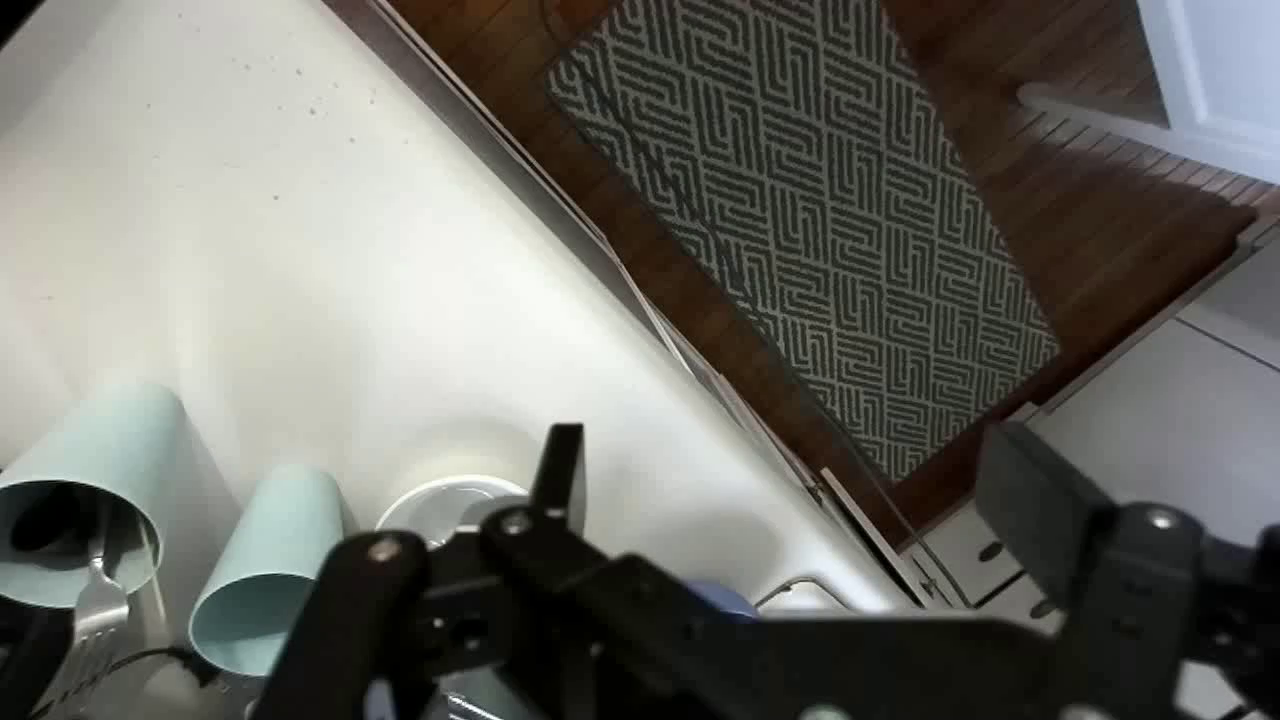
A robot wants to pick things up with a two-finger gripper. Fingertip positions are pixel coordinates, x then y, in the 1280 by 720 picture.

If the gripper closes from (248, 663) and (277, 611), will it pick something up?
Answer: Yes

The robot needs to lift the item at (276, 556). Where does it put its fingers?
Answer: [[178, 608], [286, 645]]

